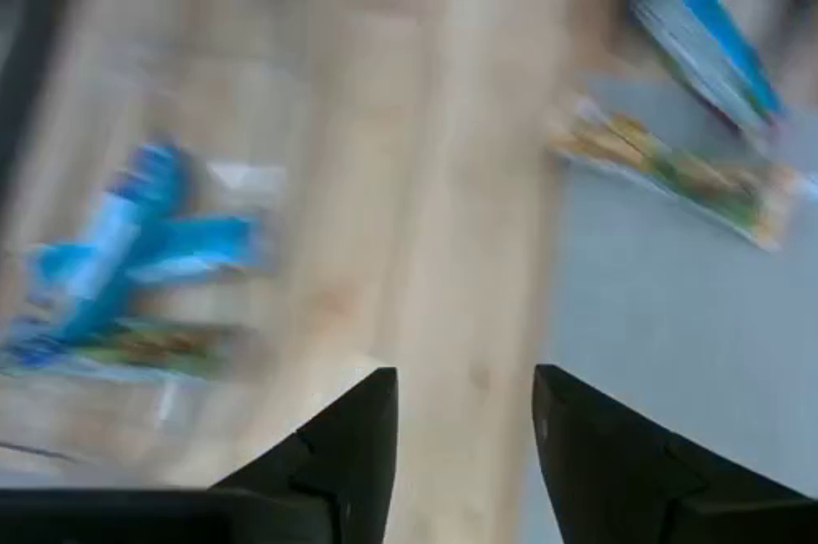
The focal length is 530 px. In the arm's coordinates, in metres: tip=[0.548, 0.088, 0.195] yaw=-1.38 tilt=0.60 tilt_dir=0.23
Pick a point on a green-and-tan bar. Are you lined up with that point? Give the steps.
Green-and-tan bar: pixel (679, 164)
Where the gripper would land, going straight down: (448, 421)
Error right in the image: about 0.132 m
Error up in the image: about 0.141 m
Image right, in the arm's axes = (cos(yaw), sin(yaw)) = (cos(-1.38), sin(-1.38)) = (0.190, -0.982)
Image up, in the arm's axes = (-sin(yaw), cos(yaw)) = (0.982, 0.190)
Move = error right * image right + error up * image up = 0.132 * (0.190, -0.982) + 0.141 * (0.982, 0.190) = (0.164, -0.103) m
Goal = tip + move = (0.548, 0.088) + (0.164, -0.103) = (0.712, -0.015) m
Distance to move = sqrt(0.164^2 + (-0.103)^2) = 0.194 m
Lined up (within 0.02 m)? 0.194 >= 0.02, so no
